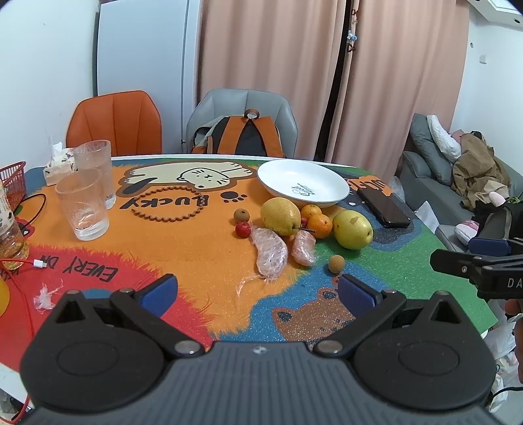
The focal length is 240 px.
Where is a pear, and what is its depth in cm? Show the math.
Position in the image: (280, 214)
Opposite edges: (262, 205), (300, 226)
Size in the image = sqrt((300 - 262)^2 + (226 - 205)^2) = 43 px
True size: about 7.2 cm
Depth = focal length * true size / size in the image = 240 * 7.2 / 43 = 40.2 cm
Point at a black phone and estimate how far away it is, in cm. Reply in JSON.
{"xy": [382, 205], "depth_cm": 52.4}
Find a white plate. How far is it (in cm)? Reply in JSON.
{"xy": [304, 182], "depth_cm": 58.0}
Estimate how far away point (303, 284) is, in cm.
32.7
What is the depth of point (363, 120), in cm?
172.7
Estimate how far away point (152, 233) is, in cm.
37.8
